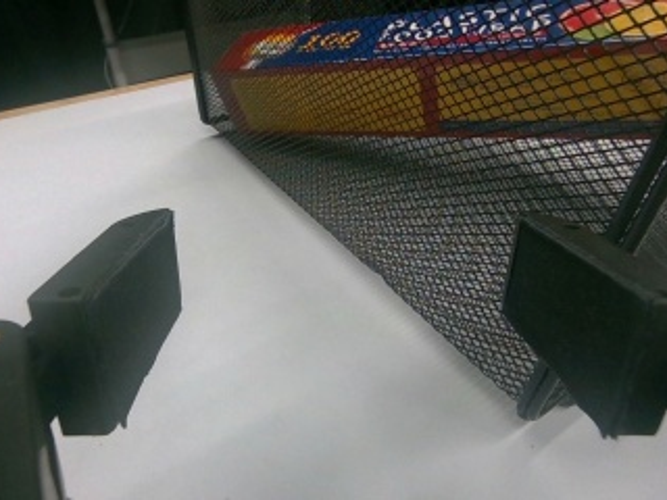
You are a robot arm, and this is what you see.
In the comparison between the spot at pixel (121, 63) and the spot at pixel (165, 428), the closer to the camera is the spot at pixel (165, 428).
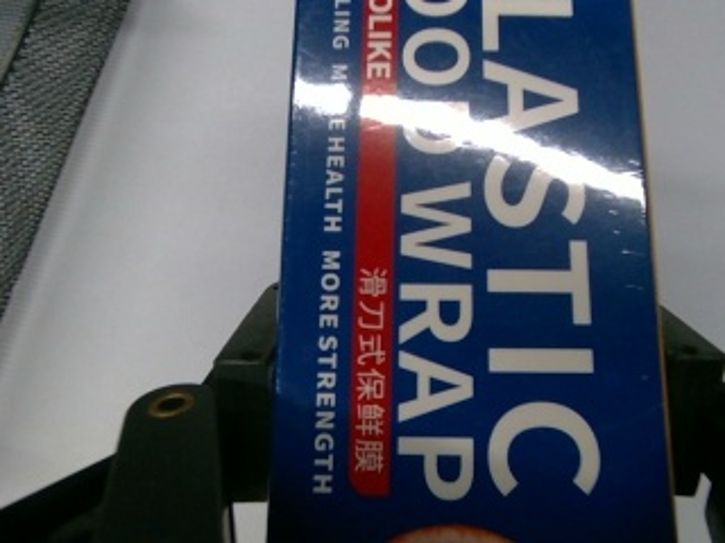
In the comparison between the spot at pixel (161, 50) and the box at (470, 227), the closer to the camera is the box at (470, 227).
